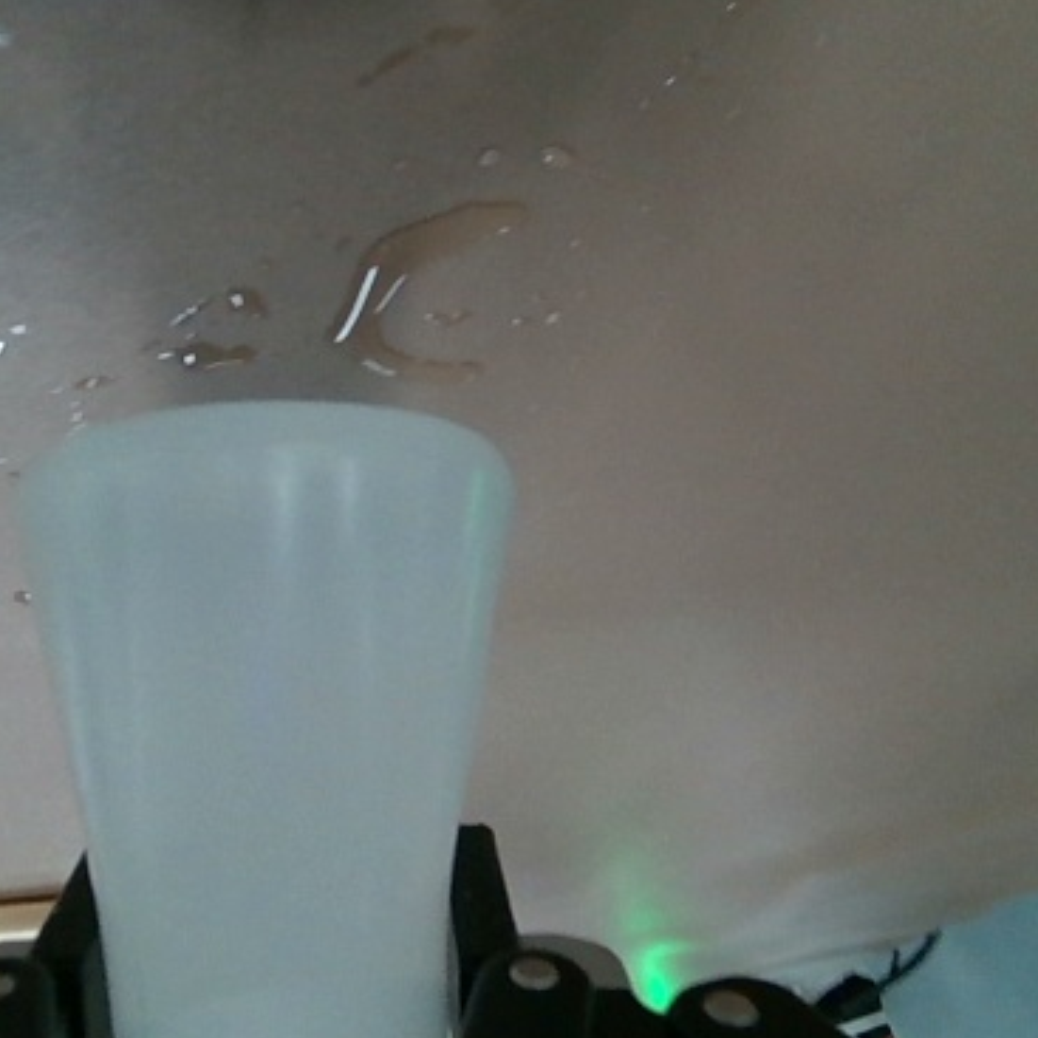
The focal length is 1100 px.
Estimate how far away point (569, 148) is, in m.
0.23
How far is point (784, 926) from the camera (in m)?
0.92
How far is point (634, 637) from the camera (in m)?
0.42
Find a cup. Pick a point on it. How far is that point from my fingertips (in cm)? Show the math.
Where the fingertips would meet: pixel (293, 875), depth ≈ 16.4 cm
Cup: pixel (267, 572), depth ≈ 13.1 cm
Ahead = object depth - fingertip depth = 13.1 - 16.4 = -3.3 cm
Right of the fingertips ≈ -0.1 cm
Down from the fingertips ≈ -4.8 cm
Straight-line distance = sqrt(ahead^2 + right^2 + down^2) = sqrt((-3.3)^2 + (-0.1)^2 + (-4.8)^2) = 5.8 cm
